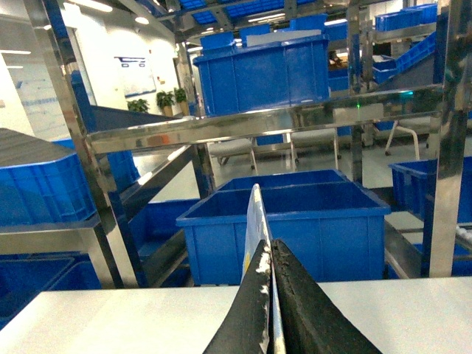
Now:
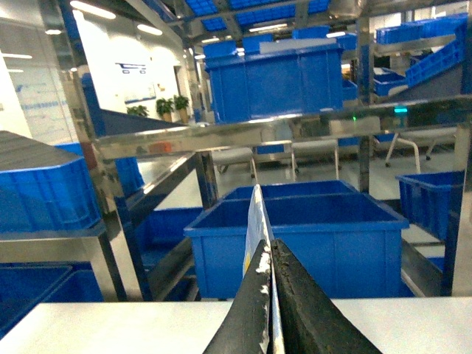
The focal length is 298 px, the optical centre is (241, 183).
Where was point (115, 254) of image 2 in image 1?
[110, 244]
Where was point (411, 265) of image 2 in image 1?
[398, 250]
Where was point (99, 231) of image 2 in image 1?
[95, 223]
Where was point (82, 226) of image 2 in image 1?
[79, 218]
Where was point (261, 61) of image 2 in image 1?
[248, 54]
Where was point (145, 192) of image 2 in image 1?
[140, 185]
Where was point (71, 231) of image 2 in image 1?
[68, 223]
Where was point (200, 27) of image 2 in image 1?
[191, 21]
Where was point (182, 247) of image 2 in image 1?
[178, 237]
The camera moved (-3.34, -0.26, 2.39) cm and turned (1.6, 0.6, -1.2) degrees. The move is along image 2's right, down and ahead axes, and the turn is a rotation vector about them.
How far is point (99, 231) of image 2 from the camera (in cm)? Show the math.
Match in image 1: (95, 223)
Lens distortion: small
Without the rotation = (95, 223) rotated by (-1.6, -0.6, 1.2) degrees = (90, 229)
Disparity in x = 90 - 99 = -9 px, too small to triangulate
Depth by eye ≈ 64.7 cm
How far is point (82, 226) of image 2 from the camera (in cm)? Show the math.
Match in image 1: (79, 218)
Lens distortion: small
Without the rotation = (79, 218) rotated by (-1.6, -0.6, 1.2) degrees = (74, 223)
Disparity in x = 74 - 82 = -8 px, too small to triangulate
Depth by eye ≈ 69.5 cm
